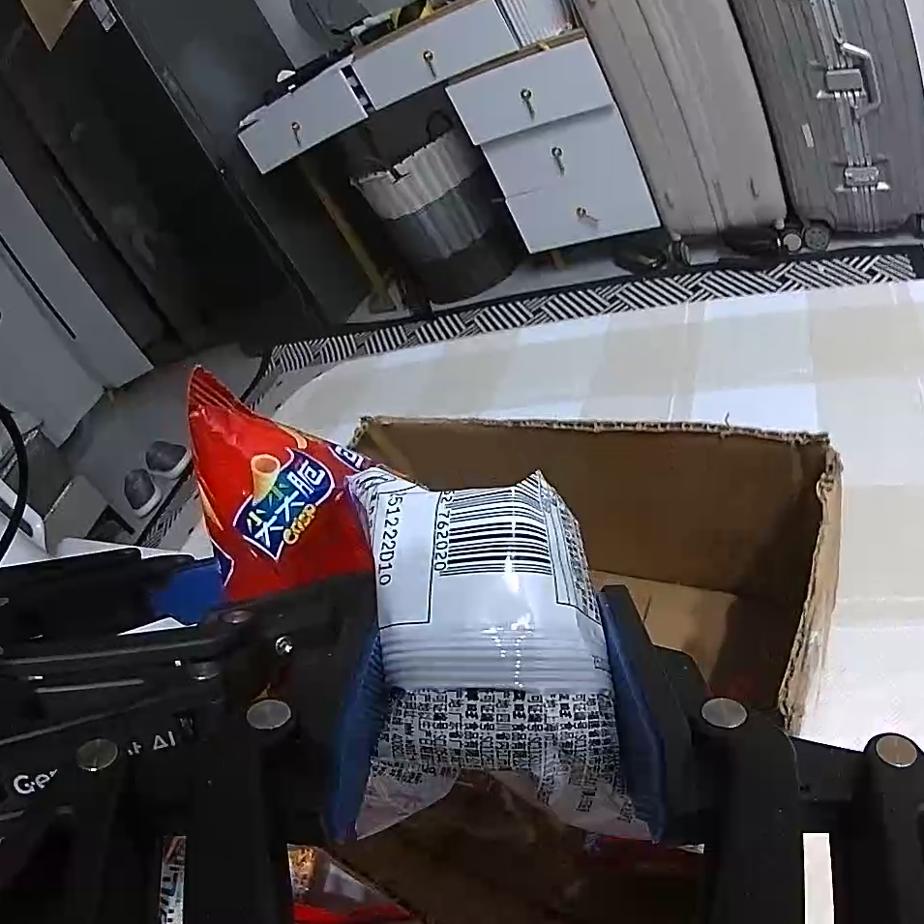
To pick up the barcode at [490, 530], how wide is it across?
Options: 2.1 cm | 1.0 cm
2.1 cm
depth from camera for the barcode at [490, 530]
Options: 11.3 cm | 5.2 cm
11.3 cm
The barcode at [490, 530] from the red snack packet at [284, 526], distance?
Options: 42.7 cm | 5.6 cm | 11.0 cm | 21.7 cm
5.6 cm
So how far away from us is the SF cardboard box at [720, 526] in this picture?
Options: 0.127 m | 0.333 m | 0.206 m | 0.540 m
0.206 m
